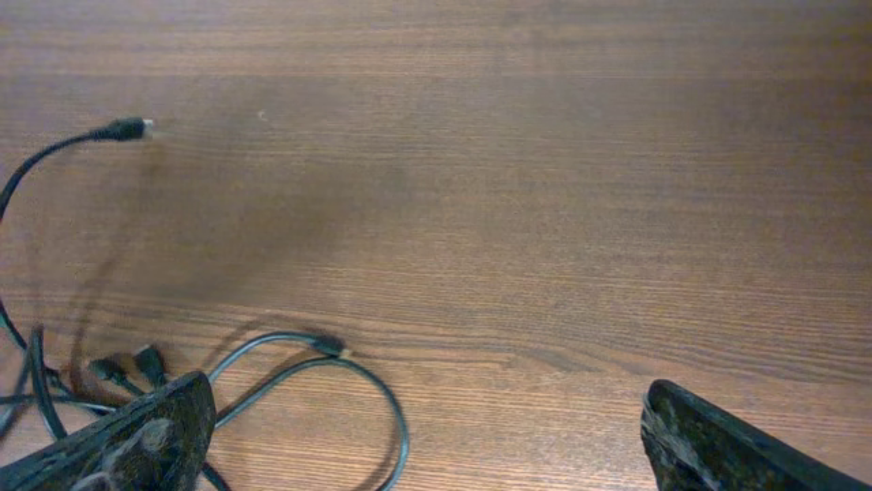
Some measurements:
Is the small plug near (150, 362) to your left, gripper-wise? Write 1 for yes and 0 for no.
1

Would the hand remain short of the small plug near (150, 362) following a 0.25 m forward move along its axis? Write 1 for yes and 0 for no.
0

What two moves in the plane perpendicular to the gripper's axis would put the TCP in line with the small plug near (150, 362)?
left 0.222 m / down 0.156 m

